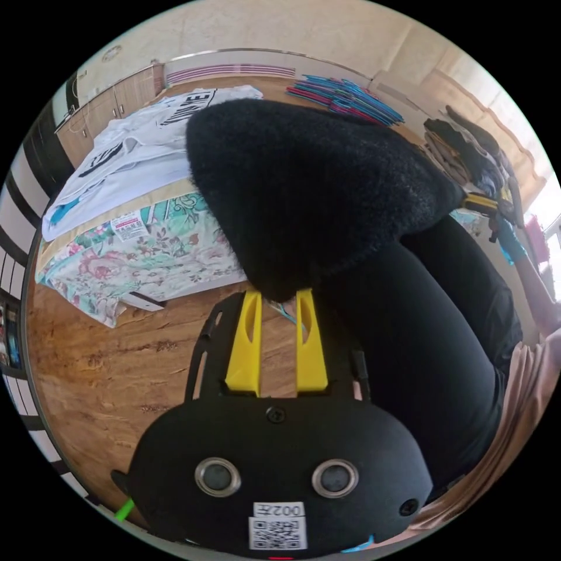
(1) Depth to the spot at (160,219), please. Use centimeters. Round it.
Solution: ~17 cm
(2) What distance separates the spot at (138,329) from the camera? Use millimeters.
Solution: ~544 mm
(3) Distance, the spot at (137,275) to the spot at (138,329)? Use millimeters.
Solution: ~510 mm
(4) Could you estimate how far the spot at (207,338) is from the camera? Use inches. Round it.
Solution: ~3 in
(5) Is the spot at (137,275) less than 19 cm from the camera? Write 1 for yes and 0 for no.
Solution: 0
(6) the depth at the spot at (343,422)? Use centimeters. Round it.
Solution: ~4 cm
